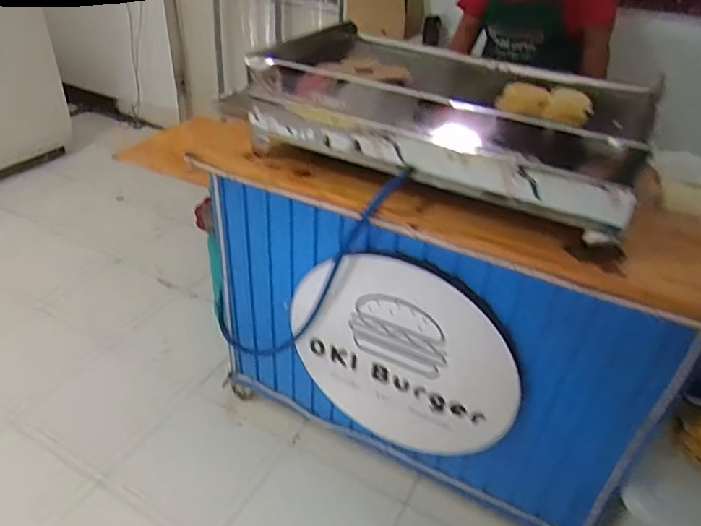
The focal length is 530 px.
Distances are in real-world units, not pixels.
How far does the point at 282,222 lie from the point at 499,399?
626mm

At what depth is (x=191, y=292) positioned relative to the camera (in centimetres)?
207.1

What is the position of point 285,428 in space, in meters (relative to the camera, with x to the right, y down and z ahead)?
(-0.206, 0.525, 1.678)

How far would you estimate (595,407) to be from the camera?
109.4 centimetres

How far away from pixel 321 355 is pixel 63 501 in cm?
84.5

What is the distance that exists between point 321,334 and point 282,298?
0.475ft

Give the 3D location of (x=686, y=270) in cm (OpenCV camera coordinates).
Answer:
(54.1, 1.2, 84.9)

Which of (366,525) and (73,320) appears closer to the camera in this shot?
(366,525)

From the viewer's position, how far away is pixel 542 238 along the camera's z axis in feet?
3.05

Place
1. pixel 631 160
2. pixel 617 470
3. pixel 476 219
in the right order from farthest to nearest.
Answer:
pixel 617 470, pixel 476 219, pixel 631 160

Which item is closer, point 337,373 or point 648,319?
point 648,319

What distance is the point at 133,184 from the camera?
2.62m

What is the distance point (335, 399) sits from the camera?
1.42 meters

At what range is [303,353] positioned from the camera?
4.521 feet

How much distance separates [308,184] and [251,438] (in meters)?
0.96

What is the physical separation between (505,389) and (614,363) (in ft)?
0.72

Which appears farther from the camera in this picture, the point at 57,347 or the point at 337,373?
the point at 57,347

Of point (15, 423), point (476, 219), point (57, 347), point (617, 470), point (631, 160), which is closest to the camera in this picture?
point (631, 160)

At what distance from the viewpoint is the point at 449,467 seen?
1.37 metres

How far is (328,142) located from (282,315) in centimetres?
53.1

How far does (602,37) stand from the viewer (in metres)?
1.62

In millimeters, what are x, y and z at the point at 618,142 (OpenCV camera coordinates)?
(448, -201, 882)

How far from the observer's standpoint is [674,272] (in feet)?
2.86
